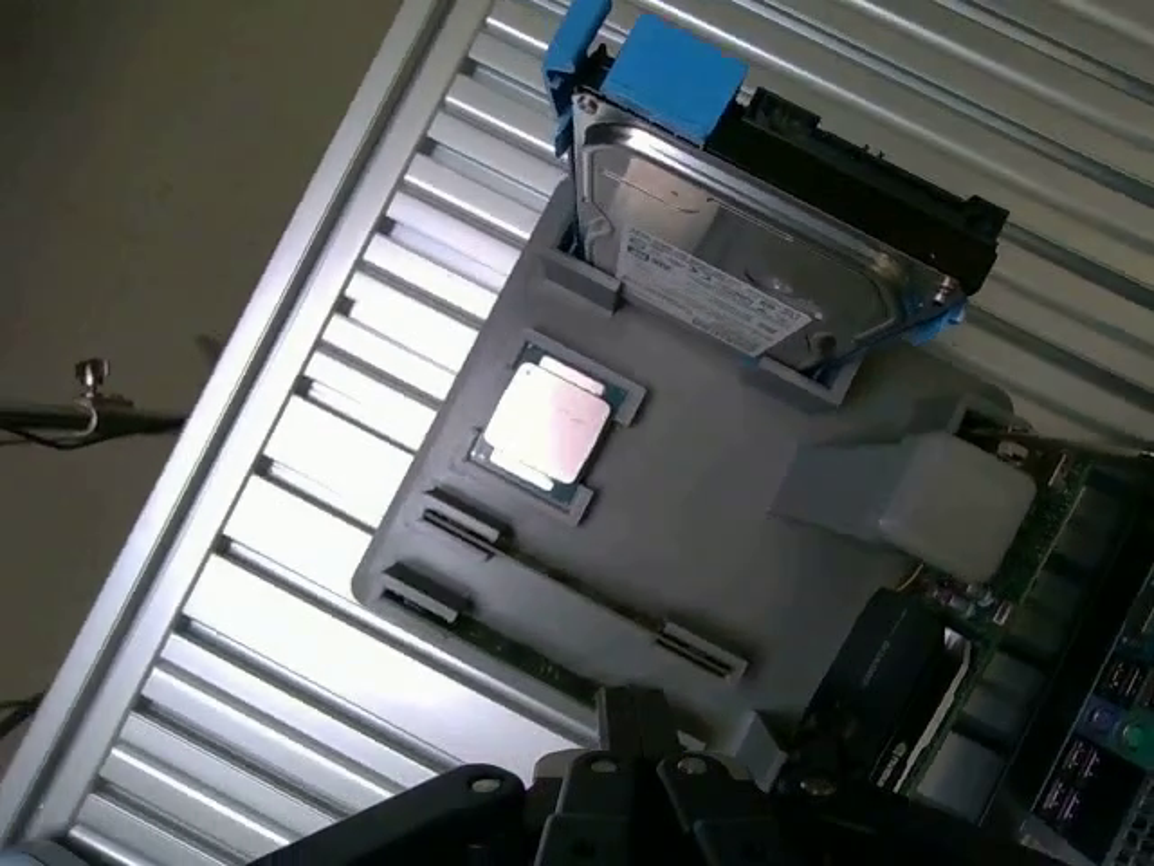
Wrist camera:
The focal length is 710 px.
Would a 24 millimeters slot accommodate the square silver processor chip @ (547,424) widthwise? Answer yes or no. No
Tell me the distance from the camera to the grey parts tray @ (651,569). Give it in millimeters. Depth: 301 millimeters.
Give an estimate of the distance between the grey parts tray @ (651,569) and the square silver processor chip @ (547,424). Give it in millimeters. Close to 76 millimeters.
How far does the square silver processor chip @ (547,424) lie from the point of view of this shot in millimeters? Close to 290 millimeters.
